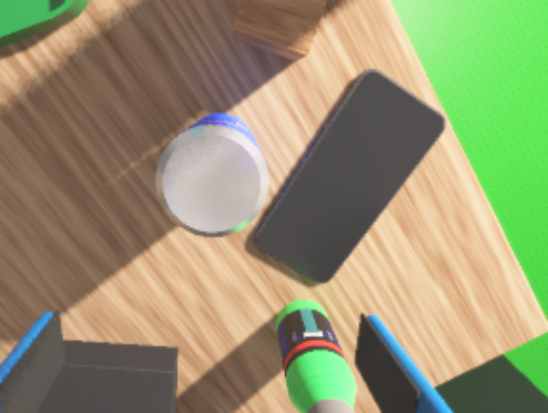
Input: From the camera, how far is the bottle @ column 317, row 375?
Options: 124 millimetres | 265 millimetres | 387 millimetres | 181 millimetres
Output: 265 millimetres
Input: Now find how far the can @ column 212, row 176 is from the phone @ column 348, row 176.
Options: 160 millimetres | 280 millimetres | 490 millimetres
Output: 160 millimetres
Input: how about the cube @ column 283, row 0, is it farther than 580 millimetres from the camera
Options: Yes | No
Output: No
Input: Need depth of the phone @ column 348, row 176 from the camera.
Options: 560 millimetres | 328 millimetres
Output: 328 millimetres
Input: From the camera, how far is the can @ column 212, row 176?
Options: 46 millimetres | 94 millimetres | 191 millimetres
Output: 191 millimetres
